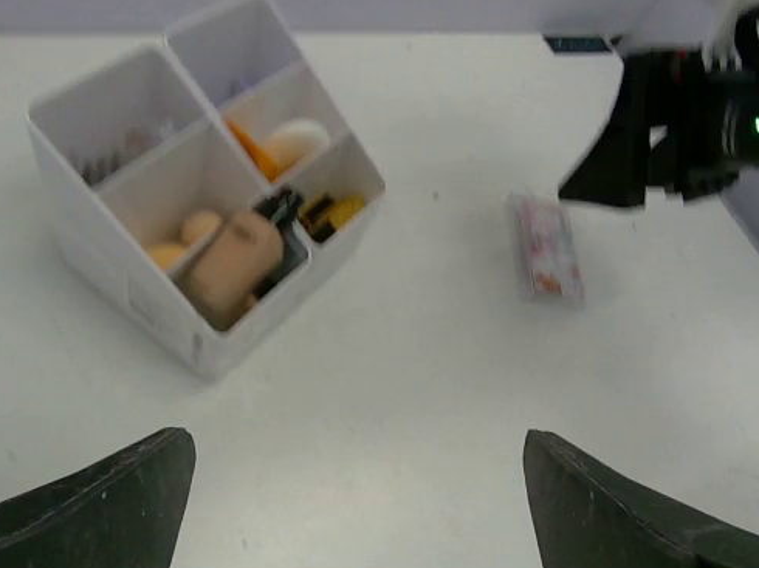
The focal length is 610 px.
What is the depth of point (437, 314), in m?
0.506
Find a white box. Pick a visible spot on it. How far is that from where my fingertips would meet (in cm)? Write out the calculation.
Where the fingertips would meet: pixel (355, 442), depth ≈ 14.9 cm
White box: pixel (228, 62), depth ≈ 42.4 cm
Forward = object depth - fingertip depth = 42.4 - 14.9 = 27.5 cm
Right of the fingertips ≈ -9.9 cm
Down from the fingertips ≈ -23.6 cm
Total distance = √(forward² + right² + down²) = √(27.5² + (-9.9)² + (-23.6)²) = 37.6 cm
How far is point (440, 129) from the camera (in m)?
0.604
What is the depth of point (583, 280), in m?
0.580
